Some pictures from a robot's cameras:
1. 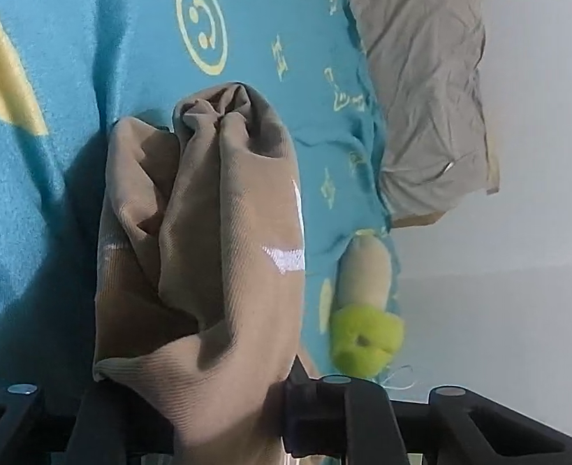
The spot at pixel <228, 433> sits 10.0 centimetres from the camera.
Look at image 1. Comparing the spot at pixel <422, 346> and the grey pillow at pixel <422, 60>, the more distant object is the spot at pixel <422, 346>.
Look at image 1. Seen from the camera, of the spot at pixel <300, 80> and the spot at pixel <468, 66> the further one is the spot at pixel <468, 66>.
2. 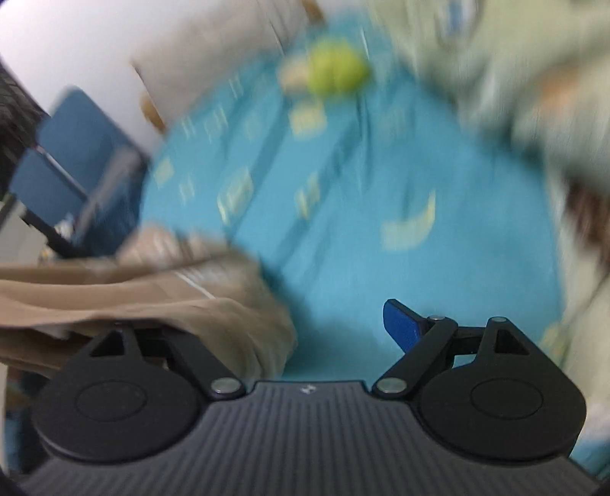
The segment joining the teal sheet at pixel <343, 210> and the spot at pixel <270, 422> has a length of 25.4 centimetres.
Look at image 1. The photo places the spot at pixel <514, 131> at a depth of 127.5 centimetres.
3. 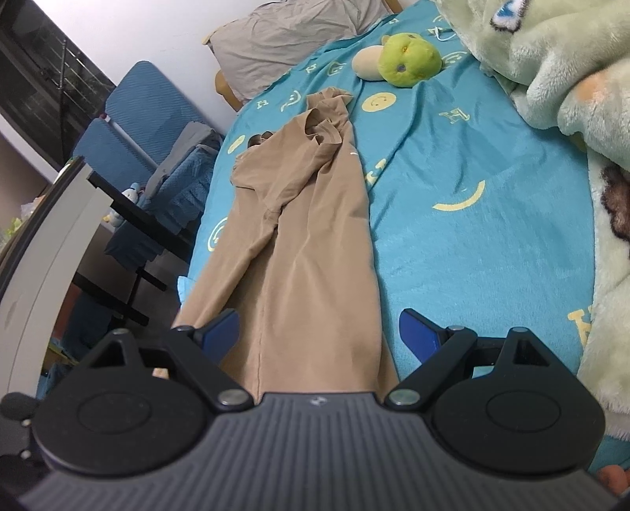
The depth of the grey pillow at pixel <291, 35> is 84.4 centimetres.
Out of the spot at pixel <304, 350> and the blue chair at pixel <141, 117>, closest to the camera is the spot at pixel <304, 350>.
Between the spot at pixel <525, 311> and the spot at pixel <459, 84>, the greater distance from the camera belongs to the spot at pixel <459, 84>.
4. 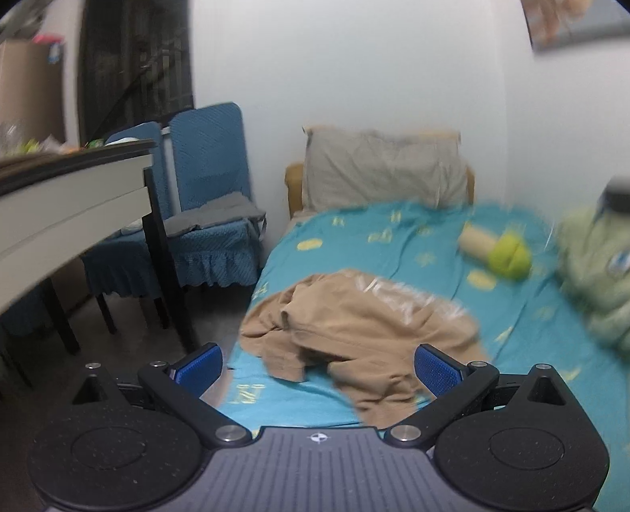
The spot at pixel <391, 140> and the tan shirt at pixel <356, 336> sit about 102.3 centimetres from each other.
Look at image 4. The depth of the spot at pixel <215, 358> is 12.3 centimetres.
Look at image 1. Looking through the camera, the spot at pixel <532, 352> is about 122.1 centimetres away.
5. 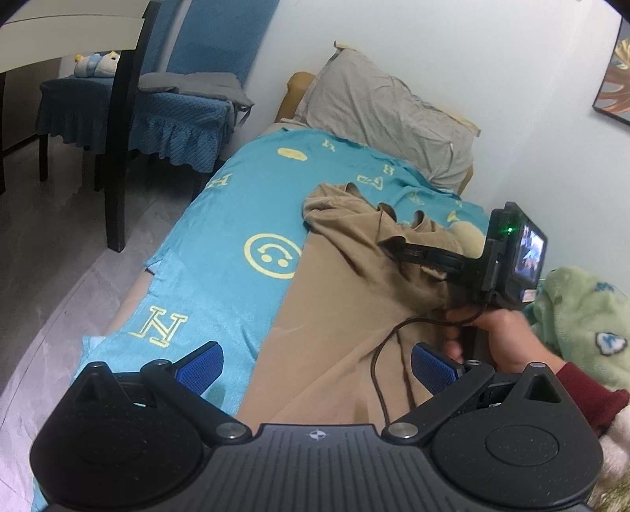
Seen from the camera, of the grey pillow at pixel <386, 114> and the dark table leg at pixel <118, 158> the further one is the grey pillow.
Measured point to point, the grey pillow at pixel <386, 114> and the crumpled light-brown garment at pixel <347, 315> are 84.1 centimetres apart.
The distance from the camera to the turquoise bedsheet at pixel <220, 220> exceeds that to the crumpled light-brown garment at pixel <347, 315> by 6.1 centimetres.
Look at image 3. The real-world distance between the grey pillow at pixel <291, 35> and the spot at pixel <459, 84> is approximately 73.5 centimetres.
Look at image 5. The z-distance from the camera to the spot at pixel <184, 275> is 26.1 centimetres.
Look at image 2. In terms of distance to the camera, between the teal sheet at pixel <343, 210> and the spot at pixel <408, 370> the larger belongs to the teal sheet at pixel <343, 210>.
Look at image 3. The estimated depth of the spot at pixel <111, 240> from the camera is 115.1 centimetres.
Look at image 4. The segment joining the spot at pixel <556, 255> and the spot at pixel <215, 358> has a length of 90.3 centimetres.
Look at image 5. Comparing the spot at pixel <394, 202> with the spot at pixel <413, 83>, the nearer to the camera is the spot at pixel <394, 202>.
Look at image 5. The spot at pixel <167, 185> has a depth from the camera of 103.3 centimetres.
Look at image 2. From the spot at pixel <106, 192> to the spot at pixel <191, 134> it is 53.7 centimetres.
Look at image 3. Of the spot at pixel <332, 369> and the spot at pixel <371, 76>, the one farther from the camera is the spot at pixel <371, 76>.
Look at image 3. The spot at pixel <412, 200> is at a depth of 30.1 centimetres.
